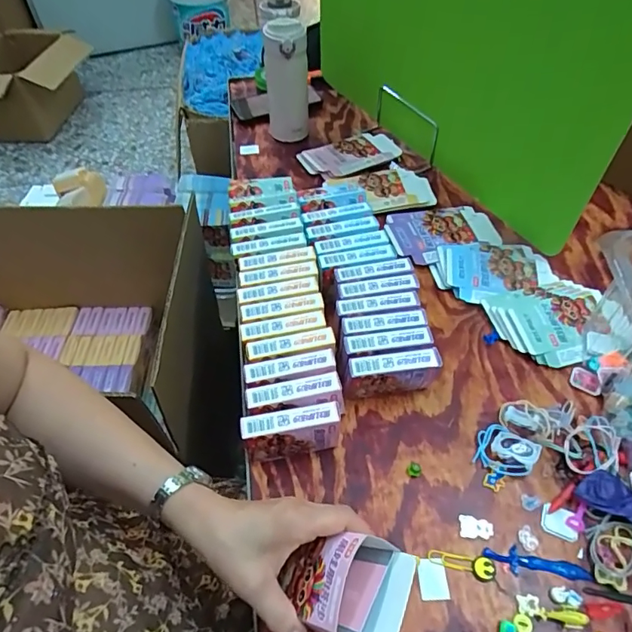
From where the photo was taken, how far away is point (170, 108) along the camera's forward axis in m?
2.202

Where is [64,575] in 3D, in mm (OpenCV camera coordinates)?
(-131, 135, 249)

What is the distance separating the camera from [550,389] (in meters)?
0.544

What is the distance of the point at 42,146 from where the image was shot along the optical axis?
203.9 cm

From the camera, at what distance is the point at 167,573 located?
0.412 meters

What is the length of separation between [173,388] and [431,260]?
1.607ft

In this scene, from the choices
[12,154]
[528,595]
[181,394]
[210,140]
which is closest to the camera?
[528,595]

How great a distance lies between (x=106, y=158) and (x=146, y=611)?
2004 millimetres

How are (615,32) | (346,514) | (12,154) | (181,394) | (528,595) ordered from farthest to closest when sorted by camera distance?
(12,154) → (181,394) → (615,32) → (528,595) → (346,514)

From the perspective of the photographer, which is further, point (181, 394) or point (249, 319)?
point (181, 394)

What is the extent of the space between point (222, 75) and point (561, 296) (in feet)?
3.578

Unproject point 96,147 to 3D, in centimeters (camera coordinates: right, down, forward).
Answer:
(-94.8, -72.7, 206.1)

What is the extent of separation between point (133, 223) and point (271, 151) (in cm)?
27.8

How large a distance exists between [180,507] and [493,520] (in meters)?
0.290

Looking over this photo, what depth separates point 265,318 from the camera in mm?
527

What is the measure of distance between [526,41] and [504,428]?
413 mm

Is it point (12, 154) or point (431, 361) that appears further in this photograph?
point (12, 154)

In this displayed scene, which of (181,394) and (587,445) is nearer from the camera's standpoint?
(587,445)

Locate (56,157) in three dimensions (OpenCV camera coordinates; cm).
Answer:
(-107.8, -66.0, 198.8)

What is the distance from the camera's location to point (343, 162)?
808 millimetres

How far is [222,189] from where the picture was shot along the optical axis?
1.083 m

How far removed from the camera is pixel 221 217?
1018mm

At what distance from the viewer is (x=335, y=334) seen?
0.520 meters
